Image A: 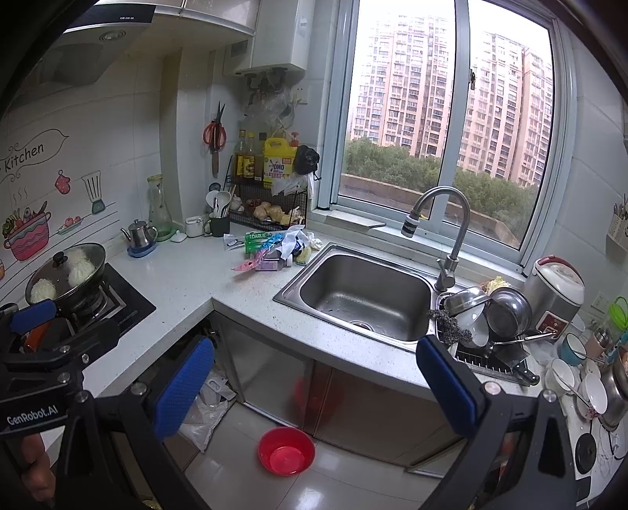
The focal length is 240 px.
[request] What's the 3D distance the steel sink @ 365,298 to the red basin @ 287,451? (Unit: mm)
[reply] 768 millimetres
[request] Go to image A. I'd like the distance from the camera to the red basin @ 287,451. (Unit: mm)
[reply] 826 millimetres
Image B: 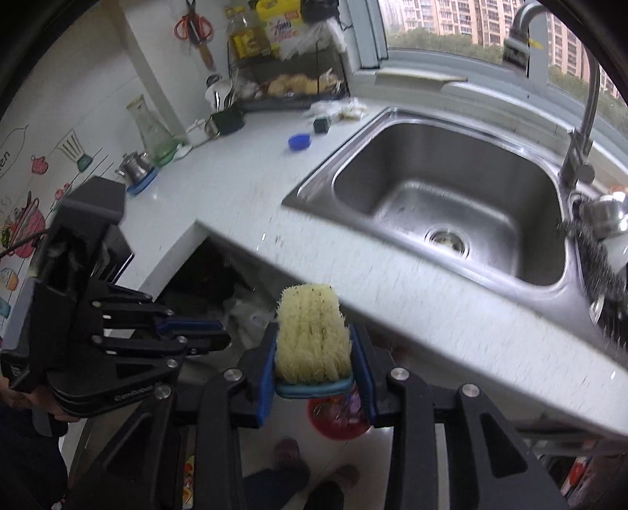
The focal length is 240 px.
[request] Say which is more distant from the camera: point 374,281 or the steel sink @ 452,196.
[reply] the steel sink @ 452,196
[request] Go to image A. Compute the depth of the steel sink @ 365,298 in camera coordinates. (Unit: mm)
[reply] 900 millimetres
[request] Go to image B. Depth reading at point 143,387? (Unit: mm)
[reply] 82 millimetres
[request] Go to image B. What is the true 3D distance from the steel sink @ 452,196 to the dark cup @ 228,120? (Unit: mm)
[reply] 609 millimetres
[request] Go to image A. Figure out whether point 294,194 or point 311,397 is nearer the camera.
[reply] point 311,397
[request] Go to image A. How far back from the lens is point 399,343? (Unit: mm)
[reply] 509 millimetres
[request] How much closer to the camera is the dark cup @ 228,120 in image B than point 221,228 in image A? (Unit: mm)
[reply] 331 millimetres
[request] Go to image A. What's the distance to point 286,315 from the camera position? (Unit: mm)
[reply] 567 millimetres
